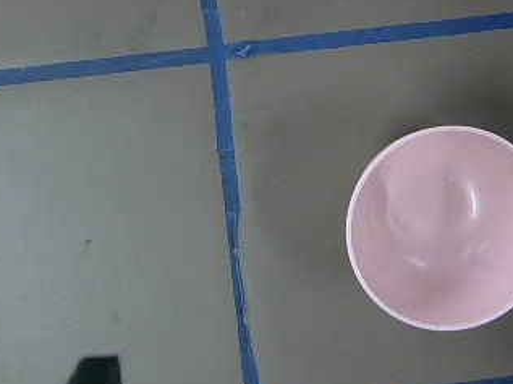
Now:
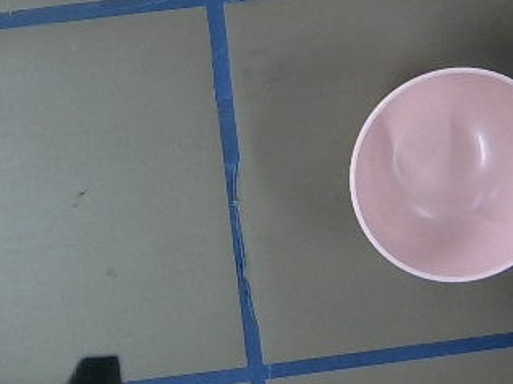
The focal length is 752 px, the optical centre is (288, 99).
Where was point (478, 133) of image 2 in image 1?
[469, 186]
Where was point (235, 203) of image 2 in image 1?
[235, 251]
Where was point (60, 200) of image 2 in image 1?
[67, 248]
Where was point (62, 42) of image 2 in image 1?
[71, 97]
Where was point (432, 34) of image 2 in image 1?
[425, 90]
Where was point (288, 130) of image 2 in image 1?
[287, 181]
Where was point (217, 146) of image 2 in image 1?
[219, 197]
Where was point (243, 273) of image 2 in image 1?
[243, 319]
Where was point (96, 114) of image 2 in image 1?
[103, 165]
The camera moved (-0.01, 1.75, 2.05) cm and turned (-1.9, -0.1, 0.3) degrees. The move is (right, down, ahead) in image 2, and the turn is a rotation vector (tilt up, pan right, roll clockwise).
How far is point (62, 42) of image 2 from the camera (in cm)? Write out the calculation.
In image 1: (71, 97)
Lens distortion: small
Without the rotation = (71, 97) rotated by (1.9, 0.1, -0.3) degrees = (72, 73)
Parallax in y = 73 − 42 = 31 px
Pixels from centre = 73 − 99 = -26 px
Depth = (focal length × move down − pixels from centre × move ahead) ÷ parallax = (752 × 1.75 − (-26) × 2.05) ÷ 31 = (1316 − (-53.3)) ÷ 31 = 1369.3 ÷ 31 = 44.2 cm
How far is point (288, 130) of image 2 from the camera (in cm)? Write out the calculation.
In image 1: (287, 181)
Lens distortion: small
Without the rotation = (287, 181) rotated by (1.9, 0.1, -0.3) degrees = (289, 156)
Parallax in y = 156 − 130 = 26 px
Pixels from centre = 156 − 99 = 57 px
Depth = (focal length × move down − pixels from centre × move ahead) ÷ parallax = (752 × 1.75 − 57 × 2.05) ÷ 26 = (1316 − 116.85) ÷ 26 = 1199.15 ÷ 26 = 46.1 cm
